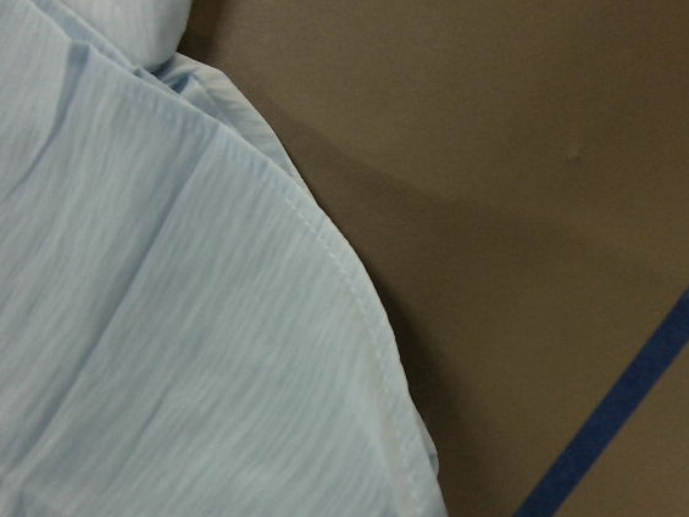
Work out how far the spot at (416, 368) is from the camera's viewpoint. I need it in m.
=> 0.193 meters.
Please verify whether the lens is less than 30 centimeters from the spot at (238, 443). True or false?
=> True.
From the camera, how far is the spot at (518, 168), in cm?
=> 18.7 centimeters.
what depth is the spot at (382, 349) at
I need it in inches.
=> 6.5 inches.
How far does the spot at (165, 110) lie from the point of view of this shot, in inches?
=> 7.6 inches.
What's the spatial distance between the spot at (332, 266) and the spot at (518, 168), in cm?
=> 7.0 centimeters.
